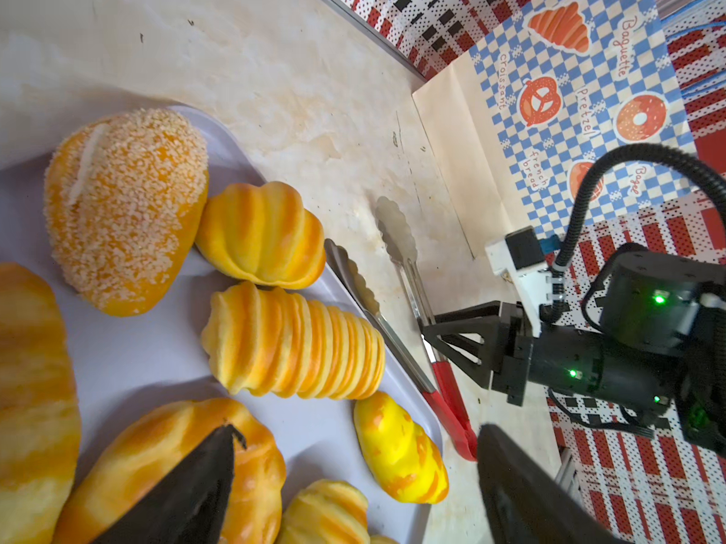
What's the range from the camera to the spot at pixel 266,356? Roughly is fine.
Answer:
~7 inches
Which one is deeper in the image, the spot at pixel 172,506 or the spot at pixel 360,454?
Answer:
the spot at pixel 360,454
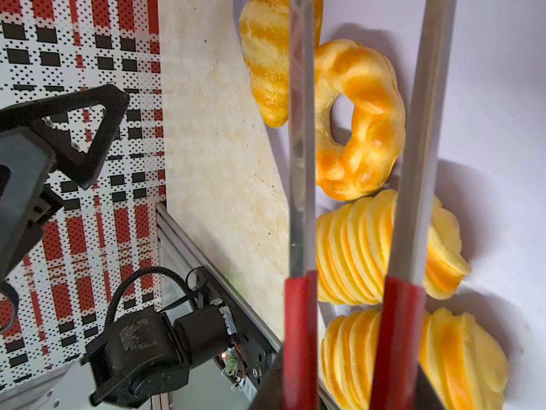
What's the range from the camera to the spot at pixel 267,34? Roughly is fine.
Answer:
~9 inches
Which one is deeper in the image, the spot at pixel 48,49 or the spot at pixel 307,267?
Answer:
the spot at pixel 48,49
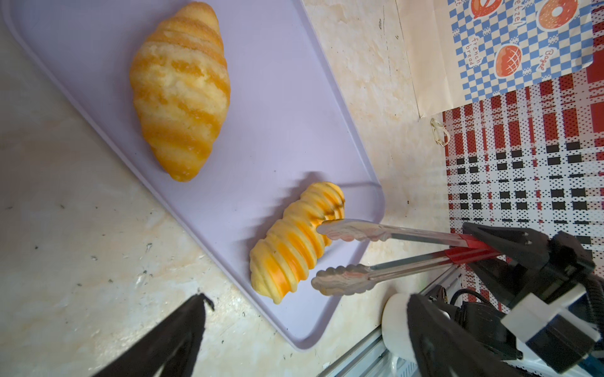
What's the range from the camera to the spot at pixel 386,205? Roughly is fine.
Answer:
~16 inches
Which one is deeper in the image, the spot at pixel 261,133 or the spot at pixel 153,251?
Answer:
the spot at pixel 261,133
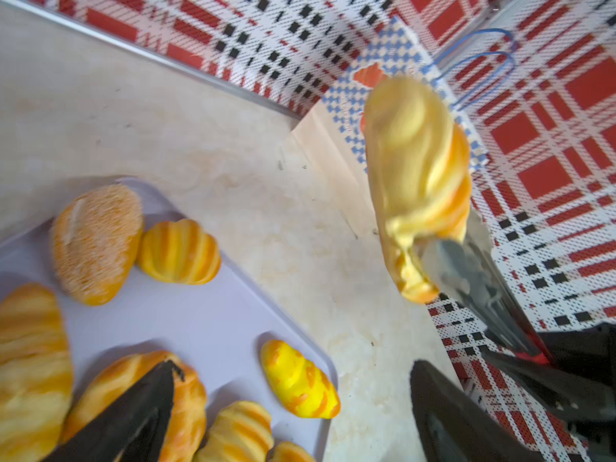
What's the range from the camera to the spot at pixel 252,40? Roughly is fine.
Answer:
~20 inches
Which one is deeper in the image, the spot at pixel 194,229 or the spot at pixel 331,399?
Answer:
the spot at pixel 331,399
